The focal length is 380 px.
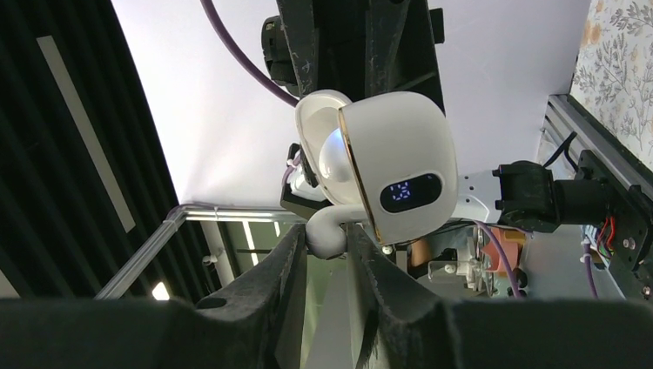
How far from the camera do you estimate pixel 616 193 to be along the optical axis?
0.468 m

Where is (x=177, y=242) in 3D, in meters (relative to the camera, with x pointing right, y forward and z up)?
(-1.133, 2.858, -0.439)

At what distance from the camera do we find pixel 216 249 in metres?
3.239

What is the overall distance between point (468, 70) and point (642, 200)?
0.408 meters

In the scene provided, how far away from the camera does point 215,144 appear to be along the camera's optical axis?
949 mm

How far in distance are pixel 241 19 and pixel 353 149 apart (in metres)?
0.760

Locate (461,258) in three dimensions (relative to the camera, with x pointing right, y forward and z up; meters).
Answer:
(0.531, 1.481, -0.294)

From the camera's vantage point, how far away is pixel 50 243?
6.318 ft

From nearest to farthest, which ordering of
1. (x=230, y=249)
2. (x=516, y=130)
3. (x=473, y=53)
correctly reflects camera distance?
(x=473, y=53)
(x=516, y=130)
(x=230, y=249)

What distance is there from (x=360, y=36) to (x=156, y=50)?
796 millimetres

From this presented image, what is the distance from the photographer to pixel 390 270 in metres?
0.095

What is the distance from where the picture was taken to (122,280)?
2.590ft

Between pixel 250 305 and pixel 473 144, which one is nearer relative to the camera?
pixel 250 305

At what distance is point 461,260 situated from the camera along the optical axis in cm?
146.9

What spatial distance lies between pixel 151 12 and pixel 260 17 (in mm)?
248

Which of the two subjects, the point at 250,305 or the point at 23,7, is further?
the point at 23,7

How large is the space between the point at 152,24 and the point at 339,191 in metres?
0.848

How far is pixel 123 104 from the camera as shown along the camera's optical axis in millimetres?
2312

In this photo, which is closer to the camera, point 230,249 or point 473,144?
point 473,144

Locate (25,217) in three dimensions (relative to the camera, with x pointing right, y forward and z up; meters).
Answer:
(-1.436, 1.787, -0.156)

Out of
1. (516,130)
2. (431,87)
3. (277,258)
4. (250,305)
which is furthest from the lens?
(516,130)

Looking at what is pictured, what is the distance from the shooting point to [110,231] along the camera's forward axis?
2.223 m

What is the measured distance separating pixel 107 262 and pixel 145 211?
433mm
